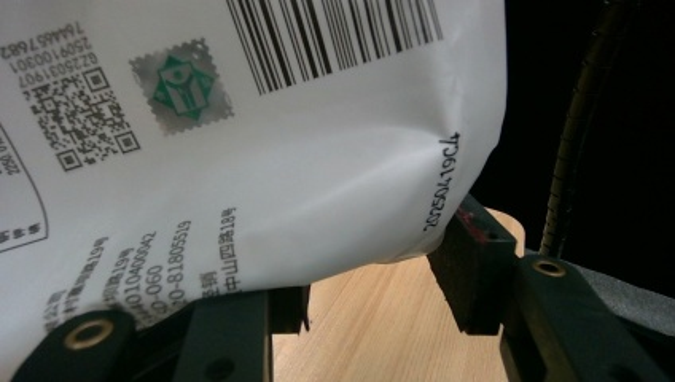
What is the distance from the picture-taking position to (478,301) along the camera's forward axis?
0.241 ft

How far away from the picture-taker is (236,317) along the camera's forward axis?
0.057 meters

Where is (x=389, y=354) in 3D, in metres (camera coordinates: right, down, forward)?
(0.031, 0.099, 0.209)

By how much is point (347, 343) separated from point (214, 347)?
17.8 cm

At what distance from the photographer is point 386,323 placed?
22.7cm

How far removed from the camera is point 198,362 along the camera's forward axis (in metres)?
0.049

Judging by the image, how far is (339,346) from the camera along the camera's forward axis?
0.689ft

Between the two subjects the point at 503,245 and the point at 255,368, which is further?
the point at 503,245

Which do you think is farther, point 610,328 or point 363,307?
point 363,307

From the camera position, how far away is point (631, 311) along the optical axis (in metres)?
1.036

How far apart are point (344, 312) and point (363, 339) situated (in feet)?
0.074

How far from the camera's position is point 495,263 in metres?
0.071

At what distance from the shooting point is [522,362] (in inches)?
2.66

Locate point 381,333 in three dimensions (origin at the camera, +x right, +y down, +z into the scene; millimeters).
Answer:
(28, 91, 220)

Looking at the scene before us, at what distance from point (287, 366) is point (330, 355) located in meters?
0.026

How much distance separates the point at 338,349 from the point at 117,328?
0.572 feet

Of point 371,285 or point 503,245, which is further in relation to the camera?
point 371,285

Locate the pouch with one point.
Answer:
(277, 159)
